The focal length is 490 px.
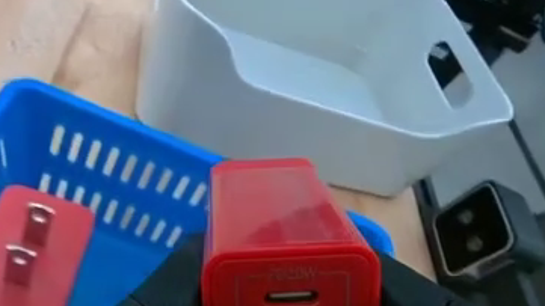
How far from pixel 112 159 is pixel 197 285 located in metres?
0.112

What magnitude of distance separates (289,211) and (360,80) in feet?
1.035

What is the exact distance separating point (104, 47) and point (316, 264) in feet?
0.806

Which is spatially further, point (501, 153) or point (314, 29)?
point (501, 153)

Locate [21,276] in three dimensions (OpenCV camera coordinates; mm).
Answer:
(-65, 32, 120)

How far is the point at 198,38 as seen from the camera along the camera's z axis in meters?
0.201

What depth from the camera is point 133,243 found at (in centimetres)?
19.9

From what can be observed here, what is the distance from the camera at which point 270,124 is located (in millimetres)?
243

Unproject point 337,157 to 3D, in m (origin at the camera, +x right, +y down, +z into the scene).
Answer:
(0.034, 0.003, 0.270)

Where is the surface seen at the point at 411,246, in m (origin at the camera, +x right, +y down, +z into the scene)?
(0.081, 0.055, 0.295)

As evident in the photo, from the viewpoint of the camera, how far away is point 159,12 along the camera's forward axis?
0.720 feet

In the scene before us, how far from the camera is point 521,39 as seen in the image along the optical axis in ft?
2.245

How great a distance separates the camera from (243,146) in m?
0.255

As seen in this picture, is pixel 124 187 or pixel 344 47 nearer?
pixel 124 187

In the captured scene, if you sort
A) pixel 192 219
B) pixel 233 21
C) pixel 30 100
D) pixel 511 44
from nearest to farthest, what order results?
pixel 30 100 → pixel 192 219 → pixel 233 21 → pixel 511 44

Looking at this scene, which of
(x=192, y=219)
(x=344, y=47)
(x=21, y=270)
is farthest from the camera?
(x=344, y=47)

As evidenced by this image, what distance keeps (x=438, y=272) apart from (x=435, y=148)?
0.071 meters

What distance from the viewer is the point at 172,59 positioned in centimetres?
21.5

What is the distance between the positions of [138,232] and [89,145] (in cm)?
4.3

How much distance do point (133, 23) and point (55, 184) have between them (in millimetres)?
160

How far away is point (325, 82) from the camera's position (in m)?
0.372

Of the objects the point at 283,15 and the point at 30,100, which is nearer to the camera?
the point at 30,100

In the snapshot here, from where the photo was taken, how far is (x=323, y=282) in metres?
0.076
